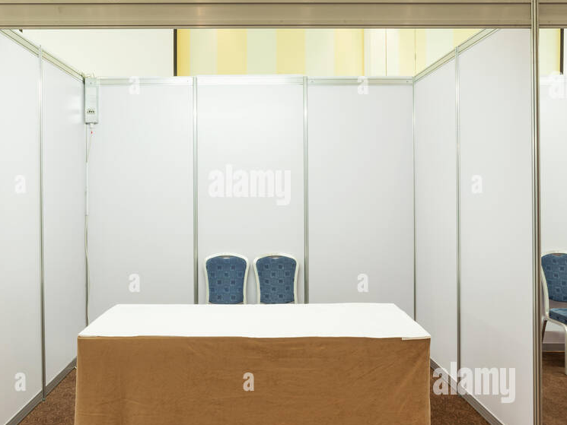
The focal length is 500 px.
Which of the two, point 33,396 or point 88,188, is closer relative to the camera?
point 33,396

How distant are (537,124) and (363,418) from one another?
1.95 meters

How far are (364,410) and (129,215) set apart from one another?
3.26 meters

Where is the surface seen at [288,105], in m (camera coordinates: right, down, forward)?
(0.04, -1.10, 5.16)

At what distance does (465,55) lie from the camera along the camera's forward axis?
12.8ft

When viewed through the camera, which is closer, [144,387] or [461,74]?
[144,387]

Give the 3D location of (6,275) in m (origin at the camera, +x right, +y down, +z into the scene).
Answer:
(-1.88, 0.43, 3.24)

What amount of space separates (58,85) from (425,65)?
466 centimetres

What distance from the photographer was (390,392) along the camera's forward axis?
9.30 ft

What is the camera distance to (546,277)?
511cm

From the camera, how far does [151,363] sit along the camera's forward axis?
109 inches

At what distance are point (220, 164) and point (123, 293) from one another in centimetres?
168

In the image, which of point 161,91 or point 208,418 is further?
point 161,91

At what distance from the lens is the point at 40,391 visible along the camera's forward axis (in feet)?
12.5

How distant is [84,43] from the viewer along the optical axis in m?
6.47

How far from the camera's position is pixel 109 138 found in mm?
5078

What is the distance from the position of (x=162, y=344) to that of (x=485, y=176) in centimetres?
246

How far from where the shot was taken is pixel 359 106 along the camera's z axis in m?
5.20

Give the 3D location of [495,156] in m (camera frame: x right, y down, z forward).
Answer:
(1.41, -0.37, 3.43)

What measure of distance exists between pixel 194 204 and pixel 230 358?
8.44 feet

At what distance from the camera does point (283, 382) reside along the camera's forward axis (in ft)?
9.22

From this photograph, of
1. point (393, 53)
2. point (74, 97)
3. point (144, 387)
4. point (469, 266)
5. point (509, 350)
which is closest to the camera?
point (144, 387)

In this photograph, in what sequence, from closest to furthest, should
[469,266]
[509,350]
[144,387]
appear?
[144,387] < [509,350] < [469,266]
